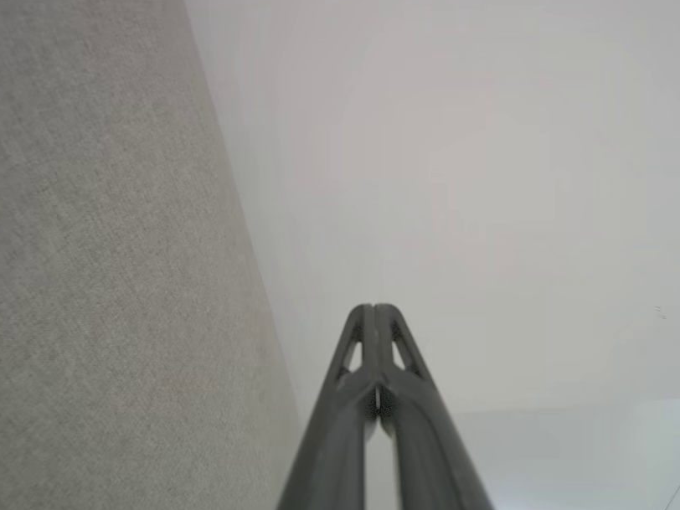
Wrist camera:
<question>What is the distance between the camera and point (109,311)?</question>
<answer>8.6 in.</answer>
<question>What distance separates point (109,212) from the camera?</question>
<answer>8.8 in.</answer>
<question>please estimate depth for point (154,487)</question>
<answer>9.5 in.</answer>
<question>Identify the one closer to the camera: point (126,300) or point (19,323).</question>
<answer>Point (19,323).</answer>
